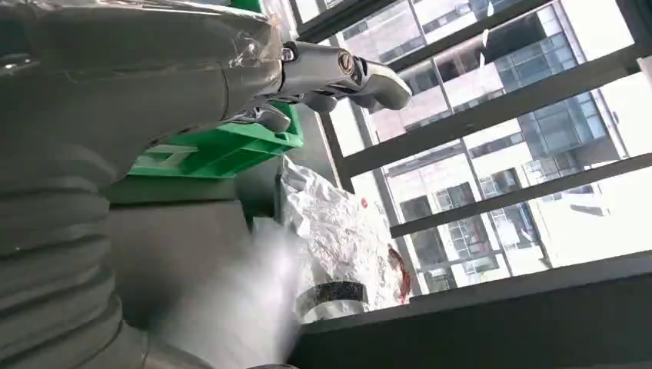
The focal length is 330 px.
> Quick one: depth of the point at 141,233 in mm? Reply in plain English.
The estimated depth of the point at 141,233 from the camera is 241 millimetres.
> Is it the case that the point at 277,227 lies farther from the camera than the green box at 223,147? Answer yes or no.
Yes.
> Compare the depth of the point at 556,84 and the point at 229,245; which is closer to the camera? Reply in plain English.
Of the point at 556,84 and the point at 229,245, the one in front from the camera's view is the point at 229,245.
